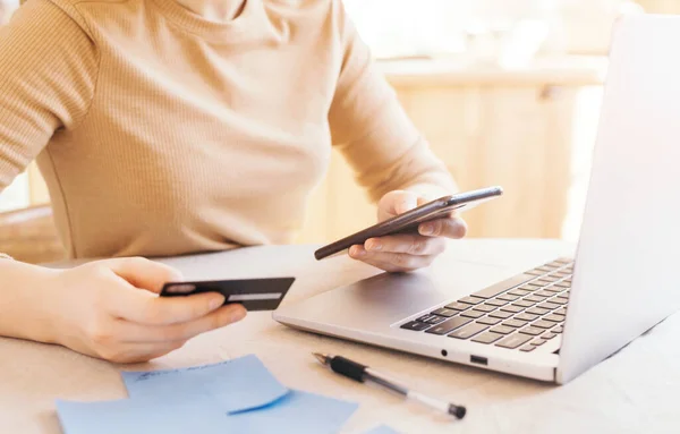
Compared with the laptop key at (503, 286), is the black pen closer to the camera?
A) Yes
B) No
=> A
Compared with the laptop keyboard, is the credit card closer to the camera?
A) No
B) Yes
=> B
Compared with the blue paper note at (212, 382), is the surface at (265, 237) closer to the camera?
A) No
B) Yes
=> A
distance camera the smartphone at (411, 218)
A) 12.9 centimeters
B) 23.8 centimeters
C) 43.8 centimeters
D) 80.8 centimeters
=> D
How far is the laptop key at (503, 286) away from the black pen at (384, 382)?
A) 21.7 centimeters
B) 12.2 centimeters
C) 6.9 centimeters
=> A
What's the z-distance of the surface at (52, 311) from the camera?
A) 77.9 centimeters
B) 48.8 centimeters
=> A
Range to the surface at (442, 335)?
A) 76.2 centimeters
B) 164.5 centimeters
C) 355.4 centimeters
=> A
